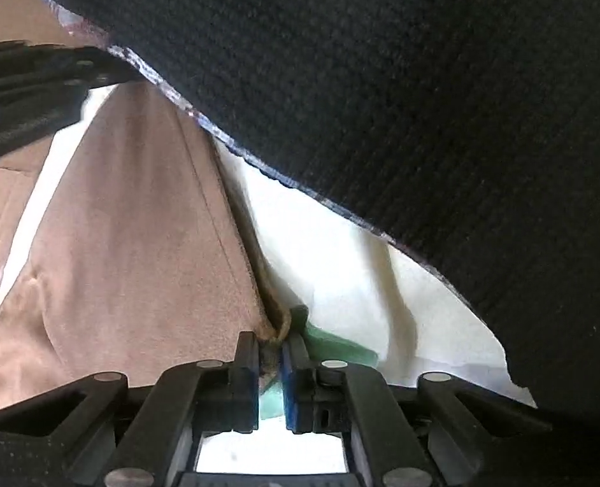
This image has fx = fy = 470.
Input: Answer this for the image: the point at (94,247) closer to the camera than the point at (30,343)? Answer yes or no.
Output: Yes.
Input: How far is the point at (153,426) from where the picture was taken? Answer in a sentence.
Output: Relative to the camera, the point at (153,426) sits at a depth of 70 millimeters.
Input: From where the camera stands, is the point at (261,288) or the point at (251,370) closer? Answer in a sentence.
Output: Comparing the point at (261,288) and the point at (251,370), the smaller distance from the camera belongs to the point at (251,370).
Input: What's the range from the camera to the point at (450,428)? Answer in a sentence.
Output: Looking through the camera, the point at (450,428) is about 73 millimeters away.
